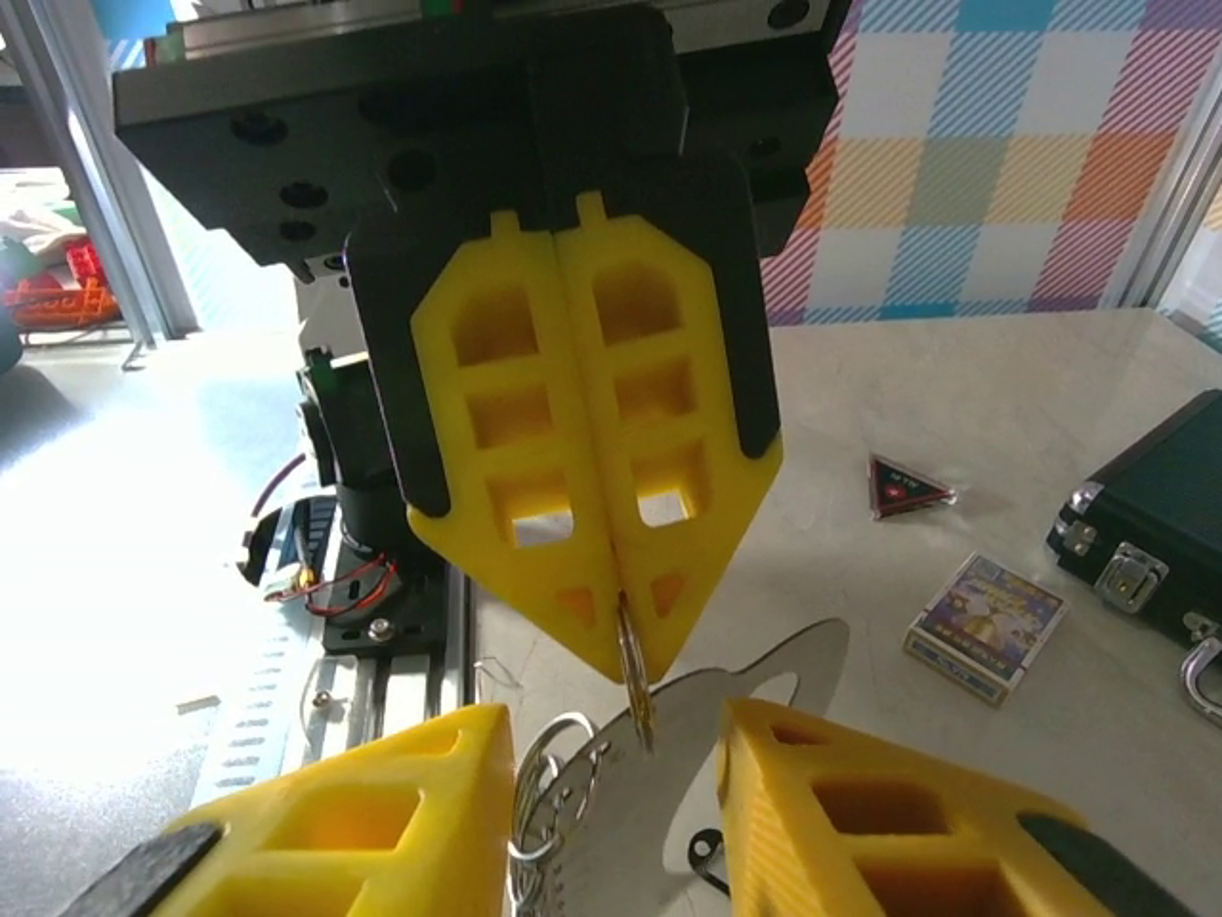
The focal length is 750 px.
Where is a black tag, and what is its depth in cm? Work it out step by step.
Position in the image: (898, 488)
Edge pixels: (872, 487), (937, 483)
Apparent size = sqrt((937 - 872)^2 + (487 - 483)^2) = 65 px
Real size ≈ 4.8 cm
Depth = focal length * real size / apparent size = 750 * 4.8 / 65 = 55.4 cm
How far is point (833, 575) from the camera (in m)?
0.481
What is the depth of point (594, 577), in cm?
10.0
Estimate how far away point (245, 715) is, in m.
0.398
